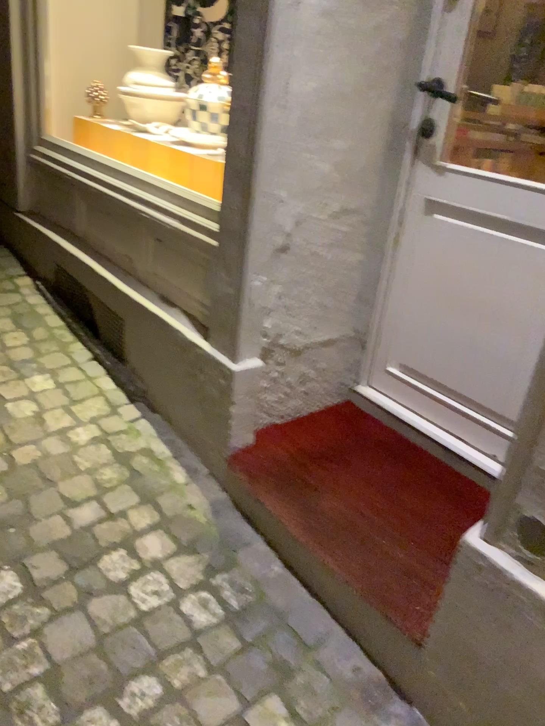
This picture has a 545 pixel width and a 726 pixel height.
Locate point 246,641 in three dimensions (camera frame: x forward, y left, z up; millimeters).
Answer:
(1346, 54, -637)

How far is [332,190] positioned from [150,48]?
5.83 feet

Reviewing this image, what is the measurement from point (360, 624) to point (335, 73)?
4.23ft

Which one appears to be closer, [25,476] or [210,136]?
[25,476]

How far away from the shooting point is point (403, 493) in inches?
64.4

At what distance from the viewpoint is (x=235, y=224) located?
1.52 metres

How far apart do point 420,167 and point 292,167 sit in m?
0.44

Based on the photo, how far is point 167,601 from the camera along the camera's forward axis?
4.60 ft

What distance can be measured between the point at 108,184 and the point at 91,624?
1505mm

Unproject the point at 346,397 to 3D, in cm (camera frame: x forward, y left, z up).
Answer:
(203, -25, -14)

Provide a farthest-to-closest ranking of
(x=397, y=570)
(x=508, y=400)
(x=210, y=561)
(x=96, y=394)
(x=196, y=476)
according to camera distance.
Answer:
(x=96, y=394)
(x=196, y=476)
(x=508, y=400)
(x=210, y=561)
(x=397, y=570)

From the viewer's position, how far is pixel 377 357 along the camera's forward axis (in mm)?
1976

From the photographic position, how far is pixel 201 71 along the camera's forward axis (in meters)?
2.85

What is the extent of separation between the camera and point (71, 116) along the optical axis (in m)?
2.68

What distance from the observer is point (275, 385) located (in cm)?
180

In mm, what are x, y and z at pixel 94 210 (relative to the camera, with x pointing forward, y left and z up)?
(2346, 690, 564)

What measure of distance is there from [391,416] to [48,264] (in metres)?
1.62

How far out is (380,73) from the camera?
155 cm

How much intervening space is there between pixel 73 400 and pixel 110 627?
0.85 m

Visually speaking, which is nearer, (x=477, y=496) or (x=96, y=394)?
(x=477, y=496)

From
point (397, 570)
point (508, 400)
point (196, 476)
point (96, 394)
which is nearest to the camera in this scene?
point (397, 570)

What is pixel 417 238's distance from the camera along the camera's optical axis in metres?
1.77

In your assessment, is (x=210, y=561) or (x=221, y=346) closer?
(x=210, y=561)
